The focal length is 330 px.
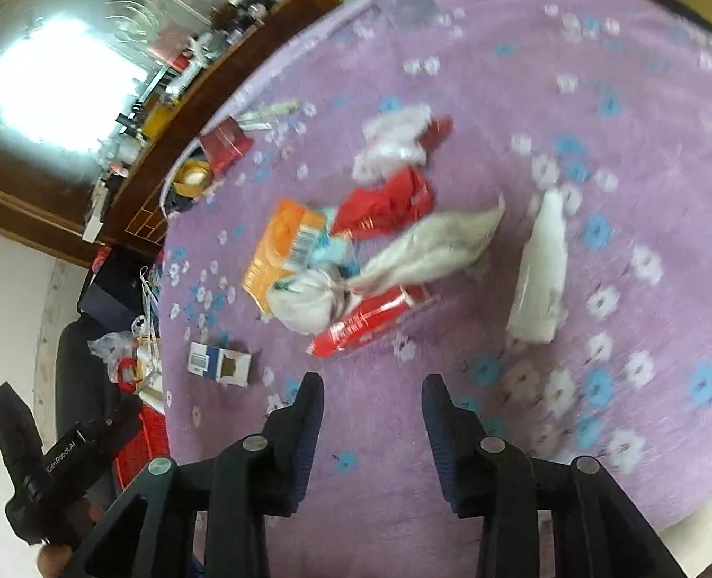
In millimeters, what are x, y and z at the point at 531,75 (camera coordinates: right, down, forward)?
(167, -210, 231)

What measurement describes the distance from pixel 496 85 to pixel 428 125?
11.5 cm

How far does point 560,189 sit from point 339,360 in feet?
0.724

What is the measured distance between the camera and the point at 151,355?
0.926 metres

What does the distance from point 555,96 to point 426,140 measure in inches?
5.24

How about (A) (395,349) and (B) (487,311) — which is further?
(A) (395,349)

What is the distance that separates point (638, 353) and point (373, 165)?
0.754 feet

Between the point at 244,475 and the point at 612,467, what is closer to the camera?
the point at 244,475

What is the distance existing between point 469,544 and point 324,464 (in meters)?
0.136

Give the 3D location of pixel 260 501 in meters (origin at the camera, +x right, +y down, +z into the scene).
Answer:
(-0.023, 0.050, 0.063)

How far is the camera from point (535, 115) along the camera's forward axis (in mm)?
221

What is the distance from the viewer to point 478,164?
9.52 inches

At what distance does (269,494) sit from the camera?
0.207 feet

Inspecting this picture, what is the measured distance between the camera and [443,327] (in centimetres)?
22.2

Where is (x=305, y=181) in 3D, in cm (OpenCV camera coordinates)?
(-5.9, -12.6, 36.3)

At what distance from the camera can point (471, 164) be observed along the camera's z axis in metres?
0.245

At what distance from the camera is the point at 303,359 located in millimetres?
288

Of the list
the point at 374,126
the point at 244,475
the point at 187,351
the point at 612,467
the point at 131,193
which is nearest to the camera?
the point at 244,475

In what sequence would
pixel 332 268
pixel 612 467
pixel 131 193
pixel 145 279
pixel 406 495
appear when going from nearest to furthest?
pixel 612 467 → pixel 406 495 → pixel 332 268 → pixel 131 193 → pixel 145 279

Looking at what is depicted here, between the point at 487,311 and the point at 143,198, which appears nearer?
the point at 487,311

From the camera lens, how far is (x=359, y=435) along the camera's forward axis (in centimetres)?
23.4

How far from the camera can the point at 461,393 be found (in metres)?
0.201

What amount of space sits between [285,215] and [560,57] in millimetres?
323
